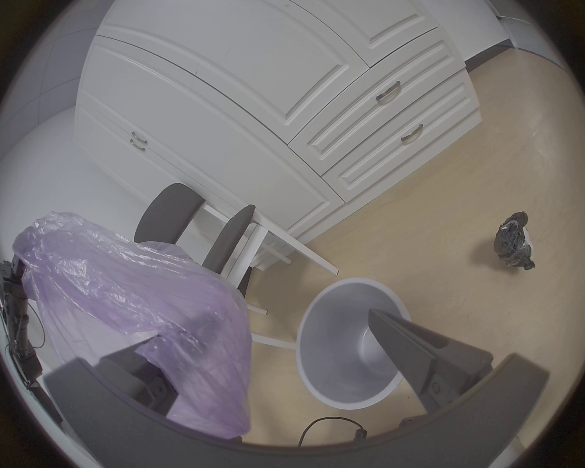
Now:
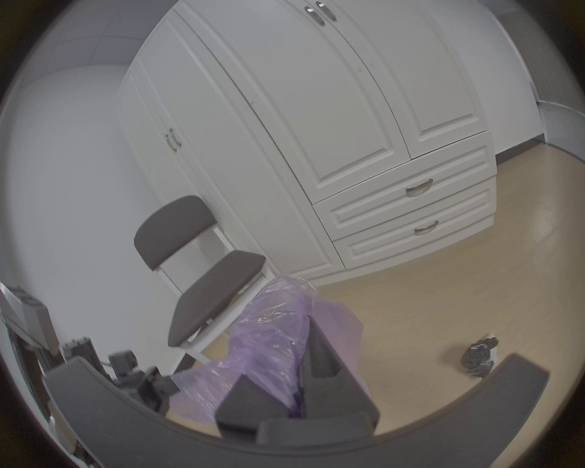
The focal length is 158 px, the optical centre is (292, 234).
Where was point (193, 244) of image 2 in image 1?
[191, 232]
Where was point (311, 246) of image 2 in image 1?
[302, 189]
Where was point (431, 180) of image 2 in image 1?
[399, 82]
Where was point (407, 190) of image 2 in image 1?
[377, 98]
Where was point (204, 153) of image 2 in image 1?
[170, 139]
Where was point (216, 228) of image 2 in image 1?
[206, 206]
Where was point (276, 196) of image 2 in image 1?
[249, 149]
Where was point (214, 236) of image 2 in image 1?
[208, 214]
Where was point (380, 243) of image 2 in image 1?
[370, 163]
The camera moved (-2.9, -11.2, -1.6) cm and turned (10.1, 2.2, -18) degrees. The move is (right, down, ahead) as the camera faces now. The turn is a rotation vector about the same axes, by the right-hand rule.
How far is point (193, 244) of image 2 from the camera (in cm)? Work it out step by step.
Same point in image 1: (191, 232)
Lens distortion: too large to triangulate
Depth by eye ≈ 91.6 cm
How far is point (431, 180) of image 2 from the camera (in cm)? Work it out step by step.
Same point in image 1: (399, 82)
Lens distortion: too large to triangulate
Depth by eye ≈ 42.8 cm
